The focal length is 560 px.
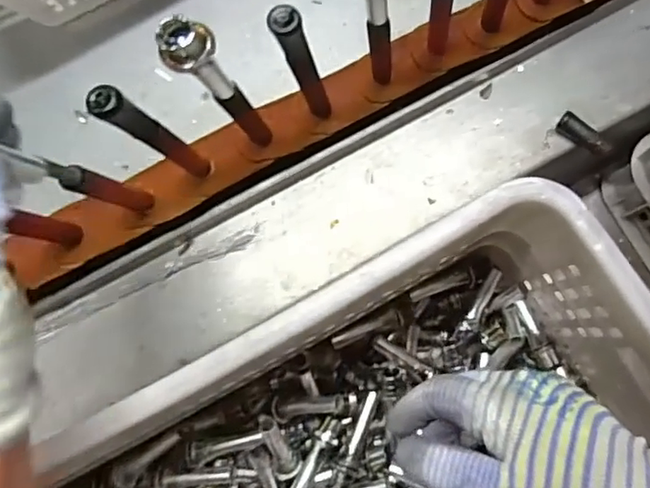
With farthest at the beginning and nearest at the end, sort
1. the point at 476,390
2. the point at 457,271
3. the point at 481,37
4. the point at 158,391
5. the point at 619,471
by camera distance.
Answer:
1. the point at 457,271
2. the point at 481,37
3. the point at 158,391
4. the point at 476,390
5. the point at 619,471

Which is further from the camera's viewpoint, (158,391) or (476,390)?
(158,391)

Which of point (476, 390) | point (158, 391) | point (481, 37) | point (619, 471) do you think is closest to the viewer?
point (619, 471)

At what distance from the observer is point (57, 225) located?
1.502 feet

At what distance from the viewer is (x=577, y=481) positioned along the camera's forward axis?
0.843 feet

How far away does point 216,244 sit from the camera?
1.540ft

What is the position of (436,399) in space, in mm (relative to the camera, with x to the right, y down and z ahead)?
(61, 80, 307)

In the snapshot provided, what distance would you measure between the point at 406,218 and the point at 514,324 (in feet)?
0.583

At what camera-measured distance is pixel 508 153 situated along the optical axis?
446 mm

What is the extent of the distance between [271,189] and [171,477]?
0.275m

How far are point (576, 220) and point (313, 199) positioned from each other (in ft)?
0.701

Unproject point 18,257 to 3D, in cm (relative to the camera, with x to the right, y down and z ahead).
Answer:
(-22.3, 0.4, 47.3)

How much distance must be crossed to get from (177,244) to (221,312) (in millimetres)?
65

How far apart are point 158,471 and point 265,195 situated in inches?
10.69

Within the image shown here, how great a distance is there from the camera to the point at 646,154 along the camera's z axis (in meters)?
0.499

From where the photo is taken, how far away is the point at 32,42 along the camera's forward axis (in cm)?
54.3

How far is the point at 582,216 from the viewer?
1.075 ft

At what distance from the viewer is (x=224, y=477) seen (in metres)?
0.561

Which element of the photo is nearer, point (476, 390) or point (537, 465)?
point (537, 465)

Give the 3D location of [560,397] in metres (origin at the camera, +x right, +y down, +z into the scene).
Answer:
(0.122, 0.077, 0.285)

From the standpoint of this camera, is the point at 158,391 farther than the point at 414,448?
Yes

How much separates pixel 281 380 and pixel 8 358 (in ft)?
0.982

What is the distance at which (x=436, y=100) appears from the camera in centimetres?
45.9
